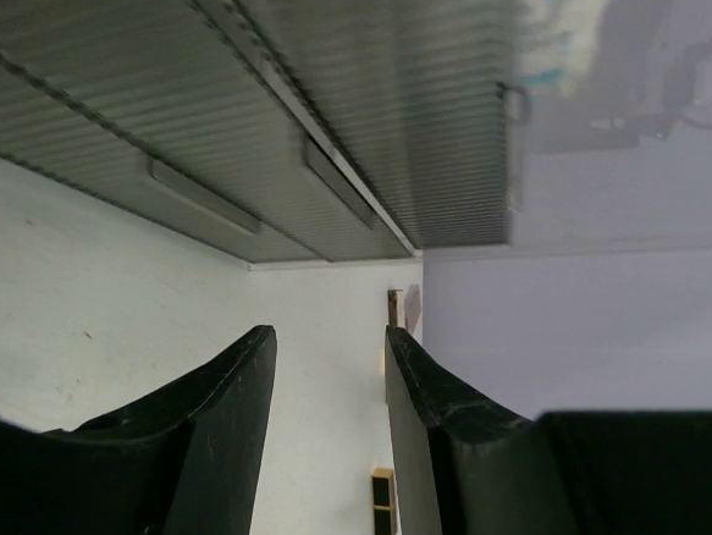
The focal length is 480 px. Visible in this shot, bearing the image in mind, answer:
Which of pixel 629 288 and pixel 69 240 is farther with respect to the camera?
pixel 629 288

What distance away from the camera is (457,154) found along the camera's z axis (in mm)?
150

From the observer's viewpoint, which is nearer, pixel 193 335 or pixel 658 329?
pixel 193 335

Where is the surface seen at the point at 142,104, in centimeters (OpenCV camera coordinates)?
(-5.4, -4.1, 12.0)

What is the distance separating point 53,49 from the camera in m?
0.100

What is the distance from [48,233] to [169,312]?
0.073 m

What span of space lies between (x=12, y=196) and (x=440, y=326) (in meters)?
0.907

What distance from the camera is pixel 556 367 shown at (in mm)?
912

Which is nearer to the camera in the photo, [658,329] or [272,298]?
[272,298]

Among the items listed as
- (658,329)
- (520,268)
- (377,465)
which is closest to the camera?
(377,465)

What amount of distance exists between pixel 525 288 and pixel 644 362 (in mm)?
247

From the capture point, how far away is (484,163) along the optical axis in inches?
6.17

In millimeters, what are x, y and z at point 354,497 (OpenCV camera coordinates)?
(-1, 237, 486)

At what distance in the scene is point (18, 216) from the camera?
16.1 cm

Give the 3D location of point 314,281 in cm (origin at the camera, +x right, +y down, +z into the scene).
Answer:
(-3.6, 1.2, 41.6)

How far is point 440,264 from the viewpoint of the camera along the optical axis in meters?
1.065

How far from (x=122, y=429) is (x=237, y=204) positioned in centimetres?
13.4

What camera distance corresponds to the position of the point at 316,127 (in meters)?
0.134

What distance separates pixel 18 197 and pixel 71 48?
0.086 metres

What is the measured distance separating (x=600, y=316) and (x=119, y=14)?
98.9cm

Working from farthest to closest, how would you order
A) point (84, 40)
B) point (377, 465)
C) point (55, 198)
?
1. point (377, 465)
2. point (55, 198)
3. point (84, 40)

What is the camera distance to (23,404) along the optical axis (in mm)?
157

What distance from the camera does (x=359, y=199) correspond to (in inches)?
7.23
